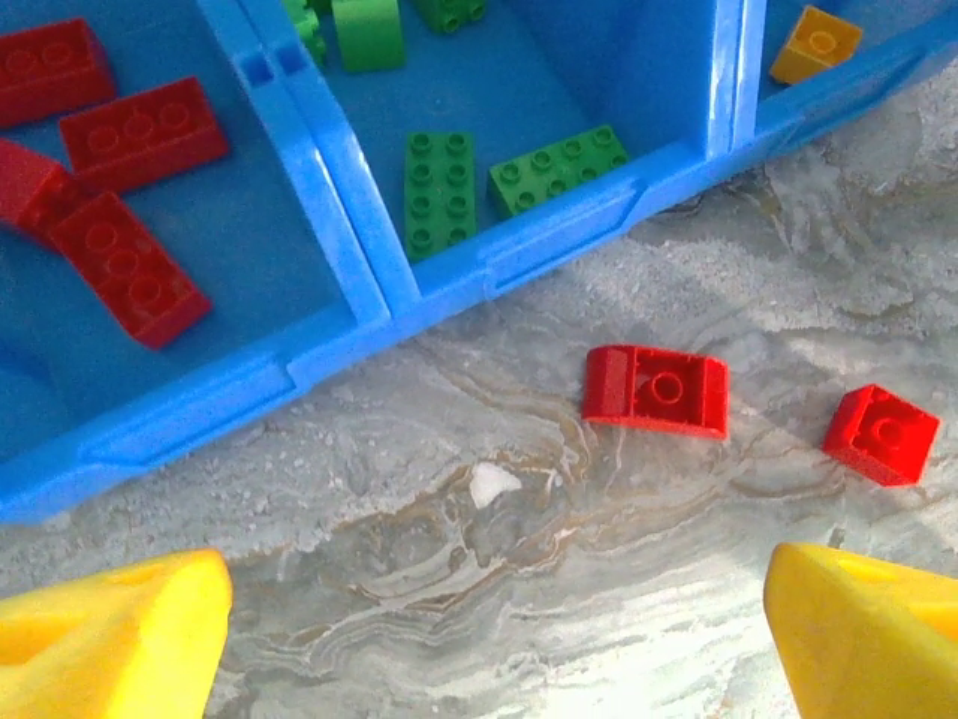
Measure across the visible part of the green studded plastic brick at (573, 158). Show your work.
True span ≈ 6.6 cm
Edge pixels: (493, 196), (618, 137)
Span in pixels = √((618 - 493)² + (196 - 137)²) = 138 px
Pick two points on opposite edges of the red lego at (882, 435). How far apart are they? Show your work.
True span ≈ 3.5 cm
Edge pixels: (862, 474), (901, 400)
Span in pixels = √((901 - 862)² + (474 - 400)²) = 84 px
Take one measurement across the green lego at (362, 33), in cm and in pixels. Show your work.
True span ≈ 3.1 cm
Edge pixels: (337, 37), (399, 29)
Span in pixels = √((399 - 337)² + (37 - 29)²) = 63 px
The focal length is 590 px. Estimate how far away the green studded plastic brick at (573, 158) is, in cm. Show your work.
Distance = focal length × true span / span in pixels = 590 × 6.6 / 138 = 28.2 cm
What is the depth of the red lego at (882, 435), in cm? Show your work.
Distance = focal length × true span / span in pixels = 590 × 3.5 / 84 = 24.6 cm
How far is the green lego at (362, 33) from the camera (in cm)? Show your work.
Distance = focal length × true span / span in pixels = 590 × 3.1 / 63 = 29.0 cm
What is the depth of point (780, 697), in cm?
23.4
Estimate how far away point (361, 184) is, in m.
0.179
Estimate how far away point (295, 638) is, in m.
0.232
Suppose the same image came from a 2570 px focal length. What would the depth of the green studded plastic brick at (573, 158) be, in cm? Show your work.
Distance = focal length × true span / span in pixels = 2570 × 6.6 / 138 = 122.9 cm
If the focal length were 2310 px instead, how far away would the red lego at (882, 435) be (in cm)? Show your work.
Distance = focal length × true span / span in pixels = 2310 × 3.5 / 84 = 96.2 cm
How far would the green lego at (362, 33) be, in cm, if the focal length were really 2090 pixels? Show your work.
Distance = focal length × true span / span in pixels = 2090 × 3.1 / 63 = 102.8 cm
